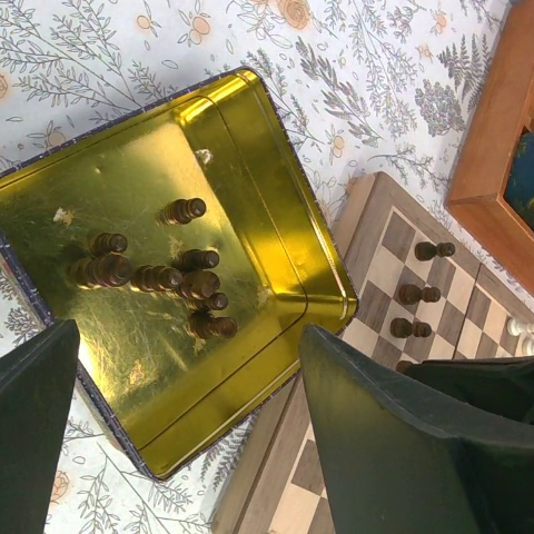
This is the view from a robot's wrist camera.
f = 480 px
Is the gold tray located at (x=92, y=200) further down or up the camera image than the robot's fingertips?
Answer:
Up
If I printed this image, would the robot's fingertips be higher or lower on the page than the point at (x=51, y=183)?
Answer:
Lower
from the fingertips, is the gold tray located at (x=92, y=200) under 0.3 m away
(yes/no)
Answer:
Yes
